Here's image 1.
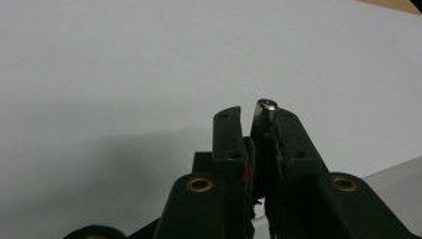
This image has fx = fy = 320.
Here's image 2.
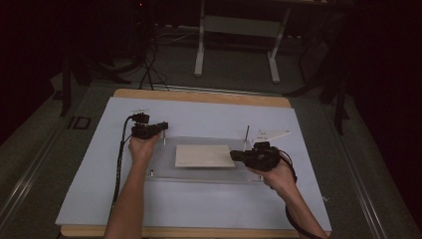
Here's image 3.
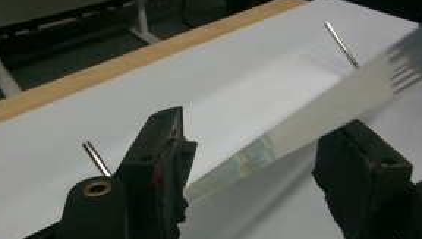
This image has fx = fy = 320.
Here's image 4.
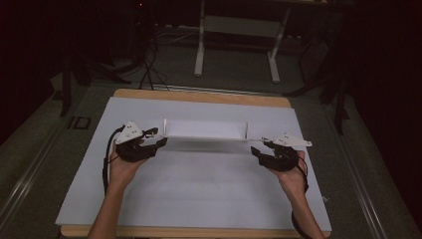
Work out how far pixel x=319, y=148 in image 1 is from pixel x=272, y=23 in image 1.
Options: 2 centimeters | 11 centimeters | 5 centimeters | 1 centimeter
11 centimeters
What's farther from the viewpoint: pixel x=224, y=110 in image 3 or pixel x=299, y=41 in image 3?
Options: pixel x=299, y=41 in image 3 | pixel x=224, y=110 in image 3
pixel x=299, y=41 in image 3
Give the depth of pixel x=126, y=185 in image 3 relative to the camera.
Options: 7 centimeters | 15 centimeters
7 centimeters
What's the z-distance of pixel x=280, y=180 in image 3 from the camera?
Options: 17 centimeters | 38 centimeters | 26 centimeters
26 centimeters
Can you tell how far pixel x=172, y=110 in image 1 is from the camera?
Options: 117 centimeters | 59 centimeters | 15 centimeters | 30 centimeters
15 centimeters
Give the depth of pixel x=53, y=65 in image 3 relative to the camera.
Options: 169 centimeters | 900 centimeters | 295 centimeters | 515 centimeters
169 centimeters
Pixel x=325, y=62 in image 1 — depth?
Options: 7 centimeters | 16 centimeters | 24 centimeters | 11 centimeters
24 centimeters
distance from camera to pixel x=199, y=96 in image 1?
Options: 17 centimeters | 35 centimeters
17 centimeters
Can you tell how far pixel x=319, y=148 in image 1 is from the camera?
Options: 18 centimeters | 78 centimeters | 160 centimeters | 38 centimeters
18 centimeters
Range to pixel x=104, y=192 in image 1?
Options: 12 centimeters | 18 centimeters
12 centimeters
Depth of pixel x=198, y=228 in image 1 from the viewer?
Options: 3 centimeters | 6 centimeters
6 centimeters
